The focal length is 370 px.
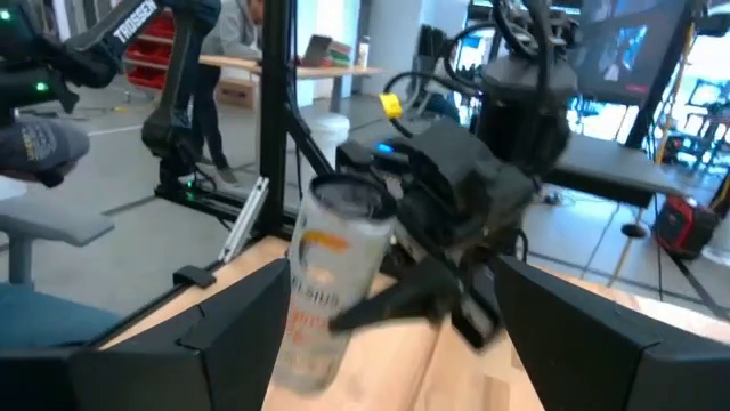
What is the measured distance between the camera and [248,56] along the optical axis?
236.8 cm

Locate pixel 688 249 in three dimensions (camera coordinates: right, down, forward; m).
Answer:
(2.401, 0.310, 2.692)

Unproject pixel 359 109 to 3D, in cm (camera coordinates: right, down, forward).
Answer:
(-3.0, -134.5, 507.4)

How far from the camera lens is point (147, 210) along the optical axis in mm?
2386

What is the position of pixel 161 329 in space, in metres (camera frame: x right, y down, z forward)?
(-0.035, 0.021, 0.065)

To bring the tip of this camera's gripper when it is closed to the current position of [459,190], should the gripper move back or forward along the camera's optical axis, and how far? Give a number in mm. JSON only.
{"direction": "forward", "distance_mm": 117}

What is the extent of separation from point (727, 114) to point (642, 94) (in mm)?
4182

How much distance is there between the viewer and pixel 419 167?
25.3cm

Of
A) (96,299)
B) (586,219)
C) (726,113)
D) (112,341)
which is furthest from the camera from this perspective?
(726,113)

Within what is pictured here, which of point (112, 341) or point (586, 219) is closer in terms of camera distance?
point (112, 341)

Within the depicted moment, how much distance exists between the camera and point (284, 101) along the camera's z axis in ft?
1.864

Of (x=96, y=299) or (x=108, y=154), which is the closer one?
(x=96, y=299)

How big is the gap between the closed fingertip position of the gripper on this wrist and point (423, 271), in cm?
12.5

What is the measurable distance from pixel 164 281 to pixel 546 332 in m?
1.969

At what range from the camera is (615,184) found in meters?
0.816

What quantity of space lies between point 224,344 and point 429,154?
191 millimetres

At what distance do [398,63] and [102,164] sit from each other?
379.9 cm

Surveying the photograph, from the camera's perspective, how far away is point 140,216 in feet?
7.557

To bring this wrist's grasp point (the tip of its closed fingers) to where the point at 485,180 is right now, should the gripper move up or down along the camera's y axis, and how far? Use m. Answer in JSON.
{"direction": "up", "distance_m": 0.034}

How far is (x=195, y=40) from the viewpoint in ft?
2.249

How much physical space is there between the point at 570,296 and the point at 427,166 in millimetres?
174

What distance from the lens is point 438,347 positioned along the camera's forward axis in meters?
0.468

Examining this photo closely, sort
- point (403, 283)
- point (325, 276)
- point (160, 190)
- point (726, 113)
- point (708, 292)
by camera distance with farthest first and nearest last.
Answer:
point (726, 113), point (708, 292), point (160, 190), point (403, 283), point (325, 276)

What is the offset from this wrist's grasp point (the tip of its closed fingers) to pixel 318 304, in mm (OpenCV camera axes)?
(-36, 37, 105)

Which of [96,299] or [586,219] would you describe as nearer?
[96,299]

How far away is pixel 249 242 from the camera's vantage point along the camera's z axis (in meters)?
0.637

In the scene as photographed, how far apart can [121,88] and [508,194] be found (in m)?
6.267
